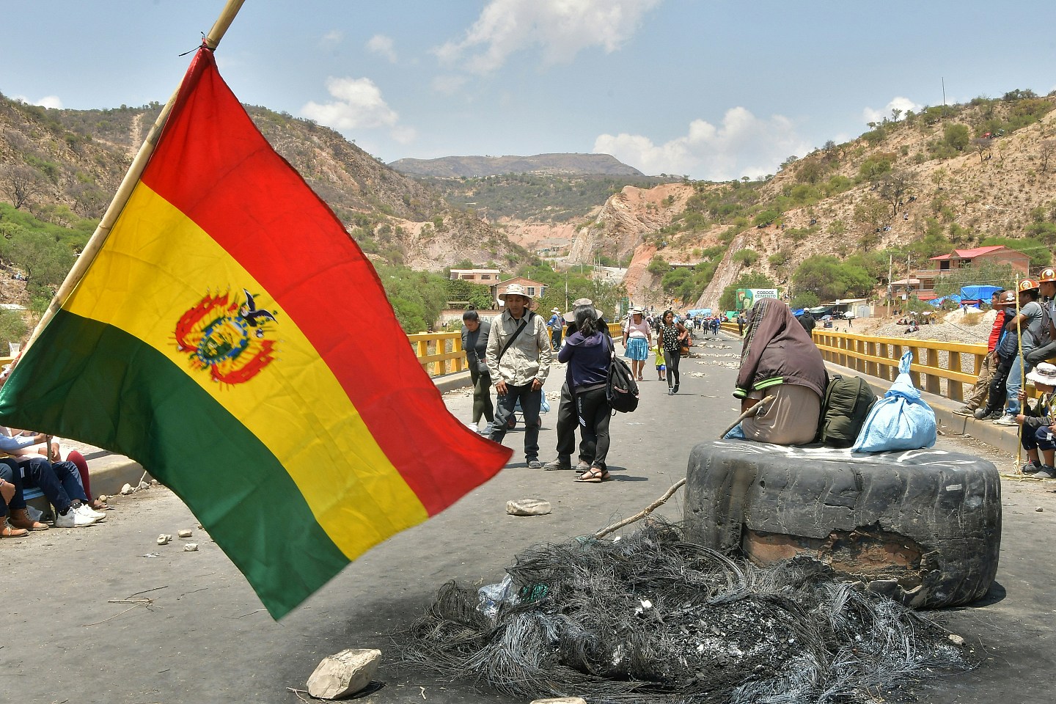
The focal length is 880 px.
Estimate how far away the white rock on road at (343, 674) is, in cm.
354.1
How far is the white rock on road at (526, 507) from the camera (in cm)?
693.4
